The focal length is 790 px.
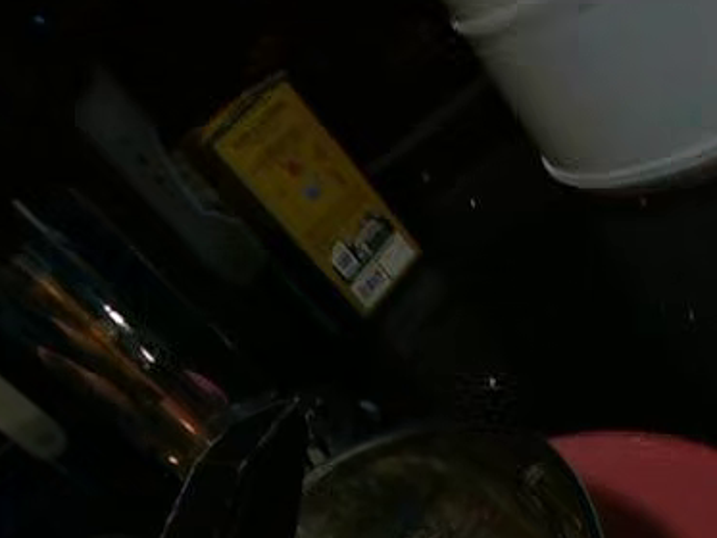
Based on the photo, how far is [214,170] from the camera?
469 millimetres

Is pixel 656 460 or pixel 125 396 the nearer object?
pixel 656 460

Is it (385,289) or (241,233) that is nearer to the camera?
(241,233)

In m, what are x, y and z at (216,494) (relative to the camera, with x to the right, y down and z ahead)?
(-0.015, 0.023, 0.081)

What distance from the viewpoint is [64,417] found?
38.3 centimetres

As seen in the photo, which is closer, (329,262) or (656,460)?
(656,460)

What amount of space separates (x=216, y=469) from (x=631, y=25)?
13.44 inches

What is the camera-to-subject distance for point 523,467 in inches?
7.88

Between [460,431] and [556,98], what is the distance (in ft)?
0.807

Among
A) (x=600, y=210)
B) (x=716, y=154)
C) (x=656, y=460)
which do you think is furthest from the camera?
(x=600, y=210)

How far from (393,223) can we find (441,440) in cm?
31.3

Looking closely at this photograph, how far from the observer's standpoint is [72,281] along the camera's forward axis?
0.357 metres

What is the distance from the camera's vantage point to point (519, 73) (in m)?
0.412

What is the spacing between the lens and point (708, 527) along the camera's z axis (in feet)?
0.676

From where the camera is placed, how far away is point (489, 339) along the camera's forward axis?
42.5cm

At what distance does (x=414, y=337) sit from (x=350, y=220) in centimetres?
8.8

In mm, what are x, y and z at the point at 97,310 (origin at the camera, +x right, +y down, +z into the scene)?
(-116, 19, 365)

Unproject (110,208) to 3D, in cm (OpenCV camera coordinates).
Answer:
(-11.1, -2.7, 37.3)

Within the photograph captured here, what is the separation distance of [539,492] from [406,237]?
347mm

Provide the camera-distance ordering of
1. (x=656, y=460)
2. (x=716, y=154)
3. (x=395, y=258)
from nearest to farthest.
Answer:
(x=656, y=460) < (x=716, y=154) < (x=395, y=258)

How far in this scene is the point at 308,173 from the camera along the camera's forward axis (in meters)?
0.496

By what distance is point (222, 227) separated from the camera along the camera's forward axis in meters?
0.423
